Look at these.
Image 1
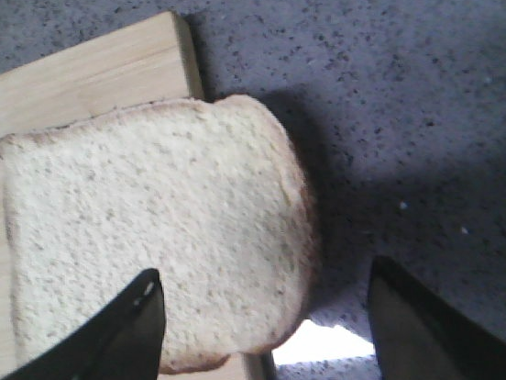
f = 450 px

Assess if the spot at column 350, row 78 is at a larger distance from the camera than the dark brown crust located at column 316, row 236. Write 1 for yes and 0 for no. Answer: 1
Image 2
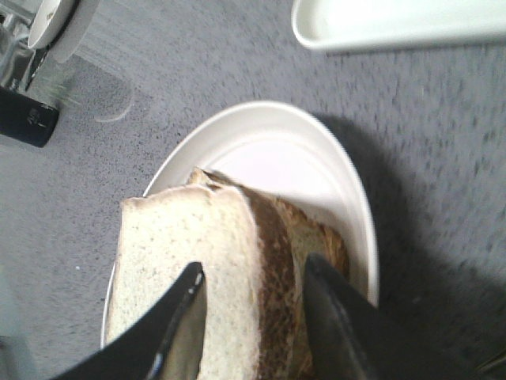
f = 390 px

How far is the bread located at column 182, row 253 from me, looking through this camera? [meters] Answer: 0.184 meters
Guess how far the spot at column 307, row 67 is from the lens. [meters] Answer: 0.249 meters
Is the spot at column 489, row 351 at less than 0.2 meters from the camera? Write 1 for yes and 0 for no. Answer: 1
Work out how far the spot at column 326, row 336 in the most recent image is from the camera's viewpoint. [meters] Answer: 0.086 meters
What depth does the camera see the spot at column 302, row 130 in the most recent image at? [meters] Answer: 0.204 meters
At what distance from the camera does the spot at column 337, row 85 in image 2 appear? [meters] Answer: 0.226 meters
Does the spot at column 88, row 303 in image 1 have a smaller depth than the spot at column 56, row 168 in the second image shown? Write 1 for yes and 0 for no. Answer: 1
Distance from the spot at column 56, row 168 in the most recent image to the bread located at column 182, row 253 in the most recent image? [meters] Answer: 0.436 meters
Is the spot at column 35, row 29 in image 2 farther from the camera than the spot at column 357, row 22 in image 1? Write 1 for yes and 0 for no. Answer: 1
